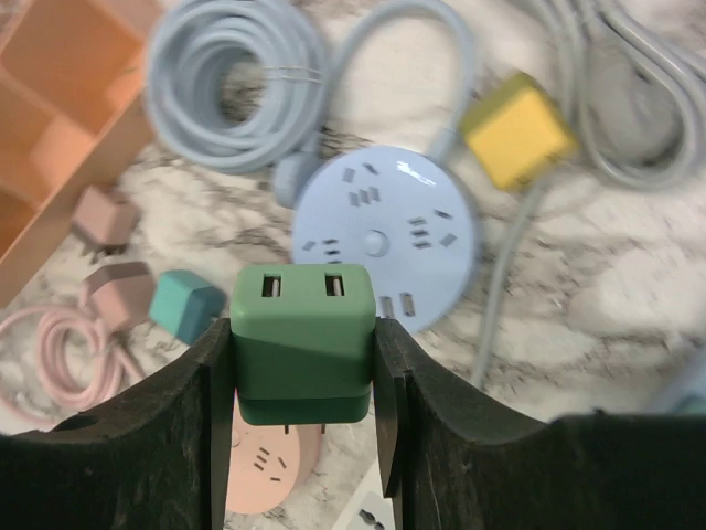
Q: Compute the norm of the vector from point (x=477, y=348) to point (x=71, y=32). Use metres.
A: about 0.336 metres
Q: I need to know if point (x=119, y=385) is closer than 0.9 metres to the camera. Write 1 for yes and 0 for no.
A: 1
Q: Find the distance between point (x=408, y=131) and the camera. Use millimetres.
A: about 286 millimetres
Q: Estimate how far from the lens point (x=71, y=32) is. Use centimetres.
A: about 31.4 centimetres
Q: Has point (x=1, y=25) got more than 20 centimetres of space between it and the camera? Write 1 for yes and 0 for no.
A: 1
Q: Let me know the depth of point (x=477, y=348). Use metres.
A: about 0.281 metres
